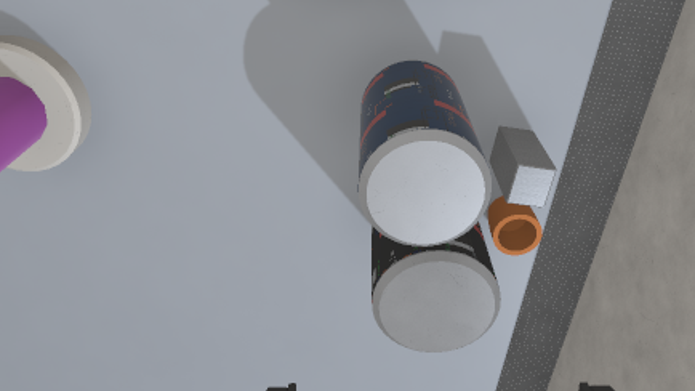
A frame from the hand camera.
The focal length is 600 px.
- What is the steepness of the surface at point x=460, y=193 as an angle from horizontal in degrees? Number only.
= 0
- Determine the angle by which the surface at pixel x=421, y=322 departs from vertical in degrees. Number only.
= 90
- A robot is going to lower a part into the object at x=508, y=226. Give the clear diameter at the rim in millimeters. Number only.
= 26
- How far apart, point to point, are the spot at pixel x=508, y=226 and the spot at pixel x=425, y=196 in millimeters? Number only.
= 164
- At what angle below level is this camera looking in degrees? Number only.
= 61
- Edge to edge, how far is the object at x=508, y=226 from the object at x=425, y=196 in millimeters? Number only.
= 61
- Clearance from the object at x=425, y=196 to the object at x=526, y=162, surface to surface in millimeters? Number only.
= 28
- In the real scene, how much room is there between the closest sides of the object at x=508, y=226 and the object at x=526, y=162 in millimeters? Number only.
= 22
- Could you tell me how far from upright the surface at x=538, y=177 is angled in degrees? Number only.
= 89
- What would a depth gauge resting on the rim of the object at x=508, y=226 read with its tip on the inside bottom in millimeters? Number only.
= 24
